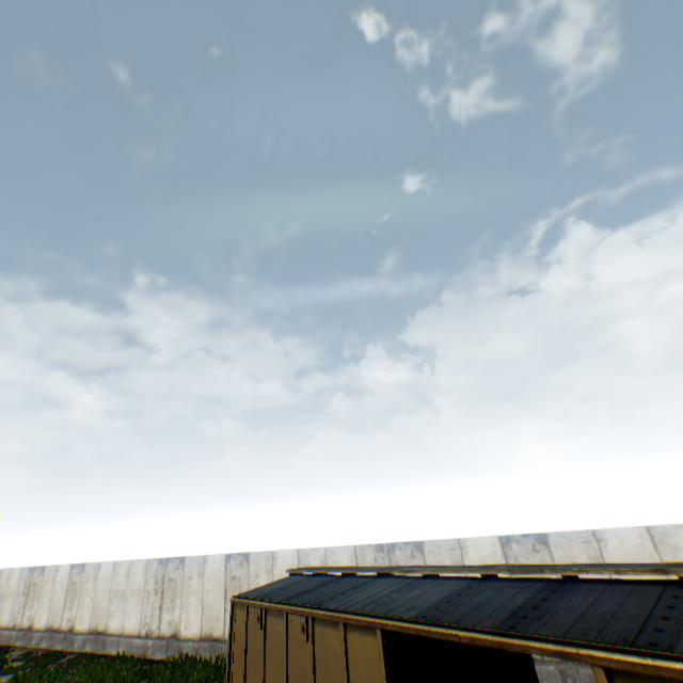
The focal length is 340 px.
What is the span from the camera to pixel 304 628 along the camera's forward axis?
18.4ft

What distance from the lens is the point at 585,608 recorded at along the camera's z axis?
336 centimetres

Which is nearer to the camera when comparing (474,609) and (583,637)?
(583,637)

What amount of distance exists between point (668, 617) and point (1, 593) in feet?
105

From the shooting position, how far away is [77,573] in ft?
59.6

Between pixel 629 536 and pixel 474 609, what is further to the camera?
pixel 629 536

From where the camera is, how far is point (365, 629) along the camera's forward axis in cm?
466

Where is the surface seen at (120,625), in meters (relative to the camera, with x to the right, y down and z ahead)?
(-10.24, 13.16, 15.80)

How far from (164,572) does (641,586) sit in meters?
18.3

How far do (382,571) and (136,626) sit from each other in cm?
1603

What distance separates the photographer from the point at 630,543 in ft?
29.8

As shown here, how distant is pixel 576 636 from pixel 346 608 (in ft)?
10.6

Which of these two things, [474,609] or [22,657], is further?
[22,657]

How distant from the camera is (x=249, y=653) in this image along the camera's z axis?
6.83m

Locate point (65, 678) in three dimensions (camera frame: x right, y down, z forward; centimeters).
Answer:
(-1048, 1279, 1298)

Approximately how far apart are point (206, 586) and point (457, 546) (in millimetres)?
10751

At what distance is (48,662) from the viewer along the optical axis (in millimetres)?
15672

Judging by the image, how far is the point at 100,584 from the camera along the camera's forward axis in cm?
1717

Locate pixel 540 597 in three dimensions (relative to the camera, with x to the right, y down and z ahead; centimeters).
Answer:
(226, 290, 388)

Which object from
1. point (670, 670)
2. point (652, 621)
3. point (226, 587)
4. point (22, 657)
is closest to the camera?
point (670, 670)

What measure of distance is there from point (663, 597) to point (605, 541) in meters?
7.97

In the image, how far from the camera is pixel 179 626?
14375 millimetres

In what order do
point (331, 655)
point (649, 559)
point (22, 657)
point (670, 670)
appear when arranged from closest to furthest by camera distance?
point (670, 670) < point (331, 655) < point (649, 559) < point (22, 657)
